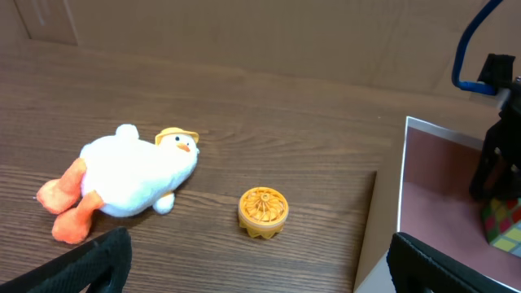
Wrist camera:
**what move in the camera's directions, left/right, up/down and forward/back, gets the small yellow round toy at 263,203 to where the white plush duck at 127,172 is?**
0.122 metres to the left, 0.037 metres up and 0.039 metres back

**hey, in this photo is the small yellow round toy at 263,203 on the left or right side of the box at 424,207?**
left

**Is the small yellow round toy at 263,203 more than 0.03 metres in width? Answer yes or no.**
yes

